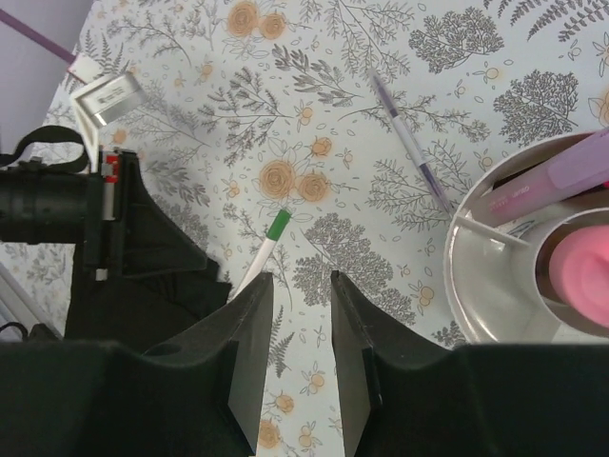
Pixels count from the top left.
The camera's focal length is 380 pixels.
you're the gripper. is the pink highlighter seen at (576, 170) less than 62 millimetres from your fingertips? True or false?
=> false
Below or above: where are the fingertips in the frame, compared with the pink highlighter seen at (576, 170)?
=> below
